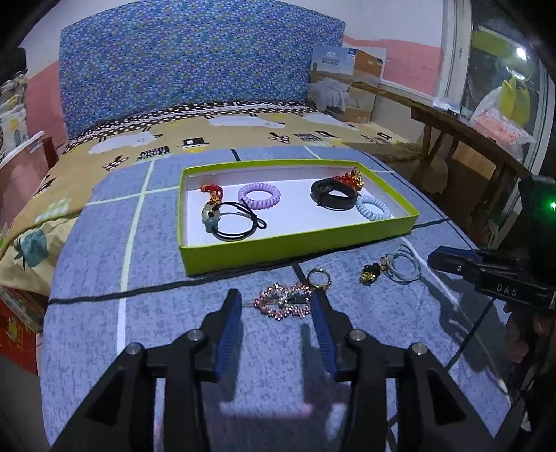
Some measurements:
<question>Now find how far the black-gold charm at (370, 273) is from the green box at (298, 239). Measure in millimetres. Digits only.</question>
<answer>76</answer>
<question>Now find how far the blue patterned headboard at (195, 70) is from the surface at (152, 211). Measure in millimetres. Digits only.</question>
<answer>1223</answer>
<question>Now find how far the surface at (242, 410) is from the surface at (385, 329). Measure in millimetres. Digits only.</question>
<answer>126</answer>
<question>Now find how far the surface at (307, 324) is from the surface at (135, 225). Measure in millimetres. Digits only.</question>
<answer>210</answer>
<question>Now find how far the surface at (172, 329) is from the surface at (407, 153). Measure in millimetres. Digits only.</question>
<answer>1041</answer>
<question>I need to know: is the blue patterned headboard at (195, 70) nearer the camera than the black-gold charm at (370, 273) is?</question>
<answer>No.</answer>
